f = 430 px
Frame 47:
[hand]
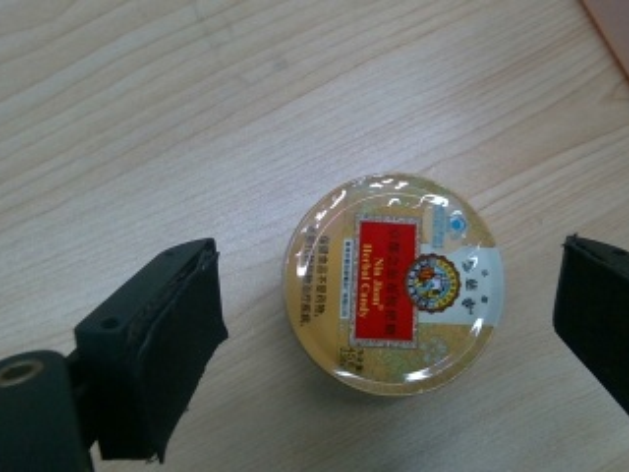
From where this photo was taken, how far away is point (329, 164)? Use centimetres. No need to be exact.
Around 16 centimetres.
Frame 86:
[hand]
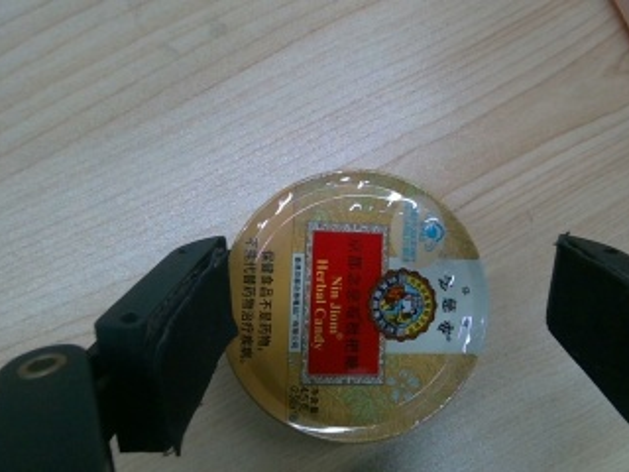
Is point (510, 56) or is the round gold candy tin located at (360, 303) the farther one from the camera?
Point (510, 56).
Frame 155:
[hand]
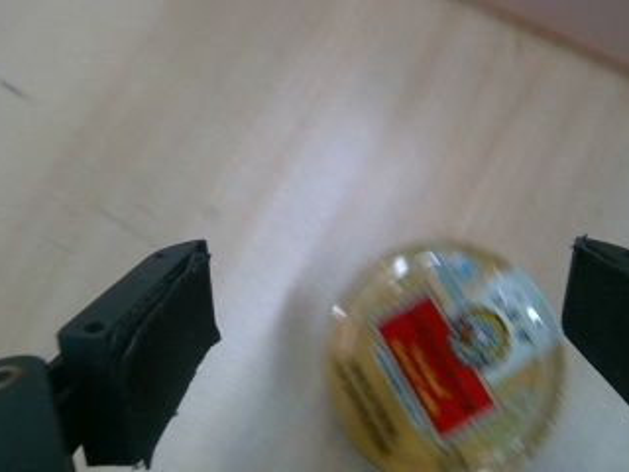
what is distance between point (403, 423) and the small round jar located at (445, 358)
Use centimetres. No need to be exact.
Around 2 centimetres.
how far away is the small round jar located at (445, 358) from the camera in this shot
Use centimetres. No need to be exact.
Around 12 centimetres.
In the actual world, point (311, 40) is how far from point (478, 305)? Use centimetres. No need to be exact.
Around 12 centimetres.
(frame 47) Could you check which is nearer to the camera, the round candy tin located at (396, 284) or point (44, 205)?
The round candy tin located at (396, 284).
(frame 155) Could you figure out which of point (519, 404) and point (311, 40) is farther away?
Point (311, 40).
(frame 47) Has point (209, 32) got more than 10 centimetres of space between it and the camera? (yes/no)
Yes.
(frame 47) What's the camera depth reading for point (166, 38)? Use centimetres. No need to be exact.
Around 16 centimetres.
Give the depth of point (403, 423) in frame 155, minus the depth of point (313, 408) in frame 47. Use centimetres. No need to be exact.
-3 centimetres.
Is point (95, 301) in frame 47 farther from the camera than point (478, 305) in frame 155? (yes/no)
Yes.
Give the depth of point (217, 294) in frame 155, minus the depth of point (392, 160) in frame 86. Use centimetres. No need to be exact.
2 centimetres.
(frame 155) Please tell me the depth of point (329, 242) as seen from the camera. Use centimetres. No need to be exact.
Around 15 centimetres.
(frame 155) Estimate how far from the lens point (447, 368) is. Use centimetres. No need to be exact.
Around 12 centimetres.
